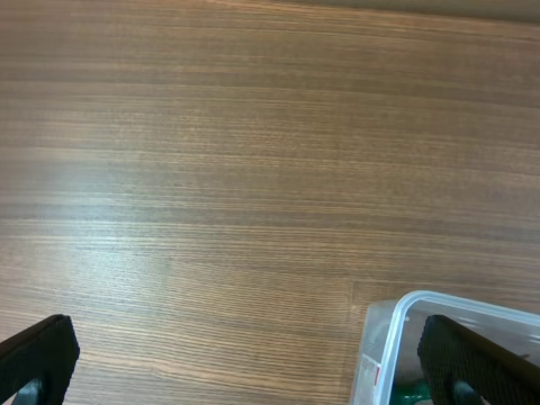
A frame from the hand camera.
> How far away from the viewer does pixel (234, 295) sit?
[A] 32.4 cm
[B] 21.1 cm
[A]
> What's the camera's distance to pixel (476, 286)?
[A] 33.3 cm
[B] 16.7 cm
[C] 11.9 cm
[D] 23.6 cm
[A]
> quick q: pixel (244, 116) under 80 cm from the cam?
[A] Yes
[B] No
[A]
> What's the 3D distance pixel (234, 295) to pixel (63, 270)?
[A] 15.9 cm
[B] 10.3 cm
[A]
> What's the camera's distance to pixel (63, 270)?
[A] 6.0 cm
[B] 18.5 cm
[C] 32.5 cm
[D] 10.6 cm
[C]
